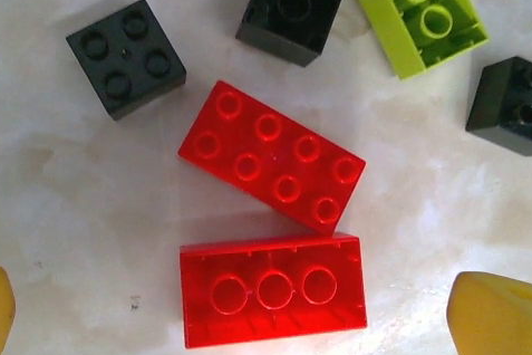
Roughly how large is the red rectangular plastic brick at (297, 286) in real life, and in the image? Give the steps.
True span ≈ 6.4 cm
Edge pixels: (183, 297), (363, 281)
Span in pixels = √((363 − 183)² + (297 − 281)²) = 181 px
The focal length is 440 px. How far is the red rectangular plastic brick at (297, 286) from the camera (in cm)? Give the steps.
Depth = focal length × true span / span in pixels = 440 × 6.4 / 181 = 15.6 cm
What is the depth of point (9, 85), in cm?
16.9
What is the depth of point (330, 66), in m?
0.186
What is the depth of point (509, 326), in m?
0.075
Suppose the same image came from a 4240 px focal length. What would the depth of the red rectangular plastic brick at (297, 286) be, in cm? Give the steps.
Depth = focal length × true span / span in pixels = 4240 × 6.4 / 181 = 149.9 cm
